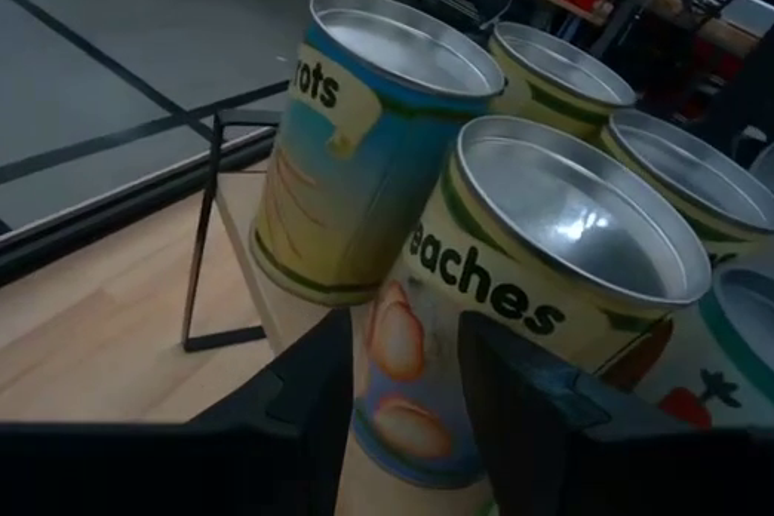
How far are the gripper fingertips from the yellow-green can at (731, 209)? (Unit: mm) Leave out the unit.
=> 121
